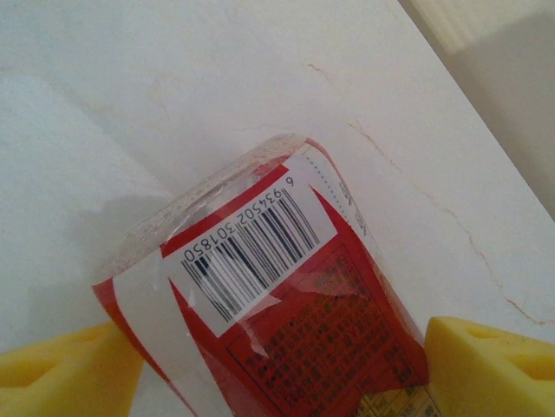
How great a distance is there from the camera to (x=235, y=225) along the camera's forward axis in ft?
0.22

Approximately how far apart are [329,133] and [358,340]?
9.9 centimetres

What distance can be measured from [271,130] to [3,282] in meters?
0.11

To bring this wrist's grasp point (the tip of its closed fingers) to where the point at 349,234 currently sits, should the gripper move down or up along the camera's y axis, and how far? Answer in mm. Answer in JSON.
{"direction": "up", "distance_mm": 29}

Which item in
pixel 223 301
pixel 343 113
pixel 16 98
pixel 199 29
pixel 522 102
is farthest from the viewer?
pixel 522 102

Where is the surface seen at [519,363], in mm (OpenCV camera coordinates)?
(50, 32, 70)

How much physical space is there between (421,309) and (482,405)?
104 mm

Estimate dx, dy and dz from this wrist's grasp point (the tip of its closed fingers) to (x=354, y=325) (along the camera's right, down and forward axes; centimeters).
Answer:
(1.6, -0.8, -1.7)

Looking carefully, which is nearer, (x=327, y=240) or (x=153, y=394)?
(x=327, y=240)

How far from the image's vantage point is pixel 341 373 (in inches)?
2.94

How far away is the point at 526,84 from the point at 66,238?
0.722 ft

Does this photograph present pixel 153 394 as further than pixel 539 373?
Yes

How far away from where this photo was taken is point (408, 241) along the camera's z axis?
0.17 meters

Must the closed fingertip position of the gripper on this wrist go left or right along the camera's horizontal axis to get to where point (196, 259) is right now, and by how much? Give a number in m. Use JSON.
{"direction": "left", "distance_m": 0.017}

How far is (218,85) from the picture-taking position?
13.4cm

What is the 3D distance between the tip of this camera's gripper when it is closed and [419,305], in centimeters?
10.3

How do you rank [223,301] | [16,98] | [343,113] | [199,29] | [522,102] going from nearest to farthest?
1. [223,301]
2. [16,98]
3. [199,29]
4. [343,113]
5. [522,102]

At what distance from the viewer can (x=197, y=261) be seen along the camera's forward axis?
65 mm

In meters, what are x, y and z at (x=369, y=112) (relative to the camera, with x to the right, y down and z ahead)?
(0.044, -0.045, 0.162)

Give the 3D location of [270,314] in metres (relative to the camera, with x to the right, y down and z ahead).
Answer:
(-0.001, 0.022, 0.070)

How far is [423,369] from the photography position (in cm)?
8.5

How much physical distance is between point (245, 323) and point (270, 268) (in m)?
0.01

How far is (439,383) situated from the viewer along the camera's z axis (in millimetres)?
87

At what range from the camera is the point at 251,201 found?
7.0cm

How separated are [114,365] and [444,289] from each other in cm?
15.9

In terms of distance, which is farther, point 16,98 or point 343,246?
point 16,98

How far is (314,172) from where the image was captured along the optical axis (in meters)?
0.08
